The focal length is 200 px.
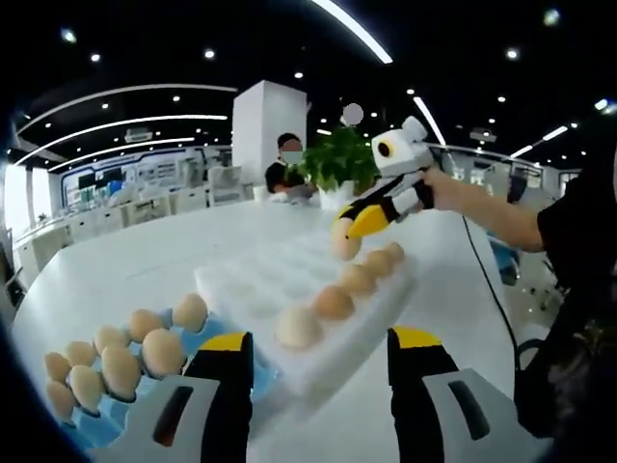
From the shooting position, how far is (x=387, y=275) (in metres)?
0.264

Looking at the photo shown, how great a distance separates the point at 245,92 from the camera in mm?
3018

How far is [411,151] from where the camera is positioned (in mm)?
232

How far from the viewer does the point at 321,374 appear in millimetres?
137

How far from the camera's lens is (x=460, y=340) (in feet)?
0.574

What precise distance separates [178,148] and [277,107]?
4.046 m

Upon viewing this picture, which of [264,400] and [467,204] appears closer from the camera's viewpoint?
[264,400]

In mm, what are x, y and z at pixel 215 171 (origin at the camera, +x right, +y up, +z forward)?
(-1439, 940, 2588)

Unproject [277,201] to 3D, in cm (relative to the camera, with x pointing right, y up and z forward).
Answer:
(-20.2, 18.6, 105.2)

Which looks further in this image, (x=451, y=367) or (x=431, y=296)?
(x=431, y=296)

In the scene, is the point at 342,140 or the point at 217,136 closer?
the point at 342,140

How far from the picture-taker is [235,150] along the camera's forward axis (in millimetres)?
3475

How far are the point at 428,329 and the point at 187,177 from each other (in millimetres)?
3599

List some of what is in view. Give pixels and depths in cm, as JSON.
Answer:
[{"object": "egg", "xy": [344, 245], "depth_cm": 23.4}, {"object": "pale table", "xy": [145, 257], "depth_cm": 37.2}, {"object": "potted plant", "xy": [337, 159], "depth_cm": 67.1}]

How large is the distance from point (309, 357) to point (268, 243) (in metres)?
0.358

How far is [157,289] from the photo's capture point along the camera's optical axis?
0.261m

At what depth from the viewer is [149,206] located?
362.5cm

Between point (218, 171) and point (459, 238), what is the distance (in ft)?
9.690
